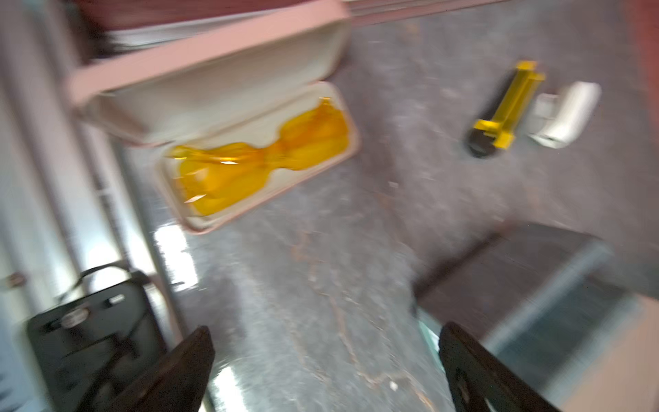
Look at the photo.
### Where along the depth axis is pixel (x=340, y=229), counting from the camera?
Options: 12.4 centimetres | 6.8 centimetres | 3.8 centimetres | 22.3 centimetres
22.3 centimetres

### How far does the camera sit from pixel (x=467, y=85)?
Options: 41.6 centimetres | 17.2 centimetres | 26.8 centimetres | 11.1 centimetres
26.8 centimetres

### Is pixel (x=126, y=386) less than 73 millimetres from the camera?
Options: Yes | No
No

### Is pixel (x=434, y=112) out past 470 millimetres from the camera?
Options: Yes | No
No

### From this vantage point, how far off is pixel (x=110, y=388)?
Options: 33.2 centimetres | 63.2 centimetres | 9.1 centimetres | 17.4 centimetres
17.4 centimetres

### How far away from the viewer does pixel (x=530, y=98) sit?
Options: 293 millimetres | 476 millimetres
293 millimetres

